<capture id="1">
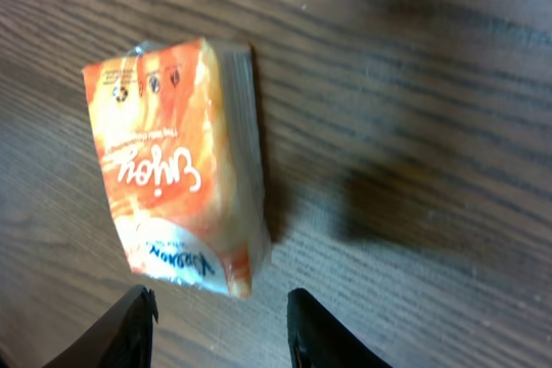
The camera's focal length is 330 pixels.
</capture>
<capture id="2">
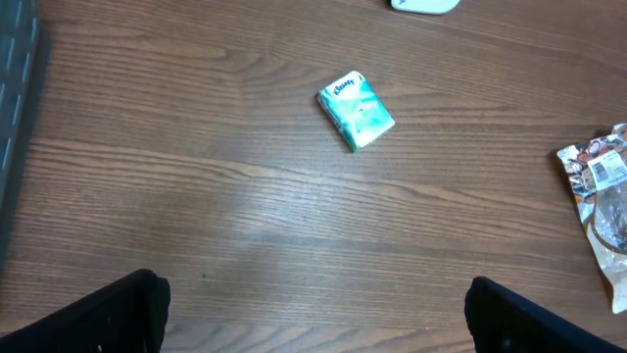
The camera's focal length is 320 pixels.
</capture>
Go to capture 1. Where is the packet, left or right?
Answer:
Left.
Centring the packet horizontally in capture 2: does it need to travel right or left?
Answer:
Left.
